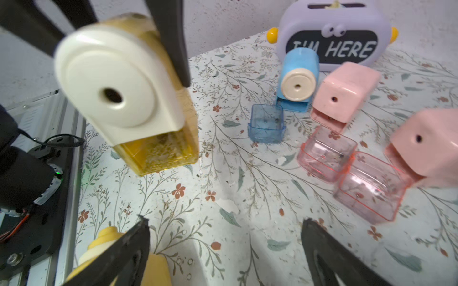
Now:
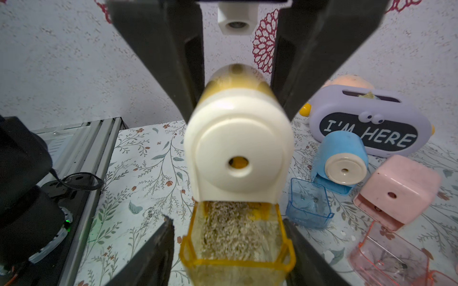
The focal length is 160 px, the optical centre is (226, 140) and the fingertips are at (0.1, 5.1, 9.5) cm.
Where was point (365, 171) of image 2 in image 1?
[314, 83]
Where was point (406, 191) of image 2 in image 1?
[344, 92]
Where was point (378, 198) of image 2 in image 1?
[325, 106]
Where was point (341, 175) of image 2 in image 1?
[295, 91]
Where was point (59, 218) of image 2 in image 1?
[49, 170]
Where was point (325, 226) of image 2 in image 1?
[281, 139]
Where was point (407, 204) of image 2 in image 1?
[345, 104]
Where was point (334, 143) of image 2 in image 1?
[289, 61]
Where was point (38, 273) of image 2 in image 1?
[46, 211]
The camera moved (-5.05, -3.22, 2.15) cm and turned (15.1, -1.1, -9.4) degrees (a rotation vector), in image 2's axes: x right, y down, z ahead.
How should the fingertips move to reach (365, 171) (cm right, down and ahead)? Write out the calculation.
Match in image 1: (314, 83)
Lens distortion: small
Without the rotation = (314, 83) rotated by (-15.1, 1.1, 9.4) degrees = (319, 141)
Parallax in x = 319 - 365 = -46 px
Pixels from centre = 319 - 226 = 93 px
Depth = (focal length * move right - pixels from centre * move ahead) / parallax = (160 * (-5.05) - 93 * 2.15) / (-46) = (-808 - 199.95) / (-46) = -1007.95 / (-46) = 21.9 cm
Right of the camera ~ 19.0 cm
Down from the camera ~ 4.1 cm
Offset = (right, down, depth) - fingertips = (19.0, 4.1, 21.9) - (0.1, 5.1, 9.5) = (18.9, -1.0, 12.4) cm
Would the fingertips close on that exact spot? no
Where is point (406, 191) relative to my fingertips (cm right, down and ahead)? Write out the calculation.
Match in image 1: (344, 92)
Lens distortion: small
Without the rotation = (344, 92) rotated by (-15.1, 1.1, 9.4) degrees = (348, 155)
Parallax in x = 348 - 406 = -58 px
Pixels from centre = 348 - 226 = 122 px
Depth = (focal length * move right - pixels from centre * move ahead) / parallax = (160 * (-5.05) - 122 * 2.15) / (-58) = (-808 - 262.3) / (-58) = -1070.3 / (-58) = 18.5 cm
Right of the camera ~ 20.8 cm
Down from the camera ~ 5.5 cm
Offset = (right, down, depth) - fingertips = (20.8, 5.5, 18.5) - (0.1, 5.1, 9.5) = (20.7, 0.4, 9.0) cm
Would the fingertips close on that exact spot? no
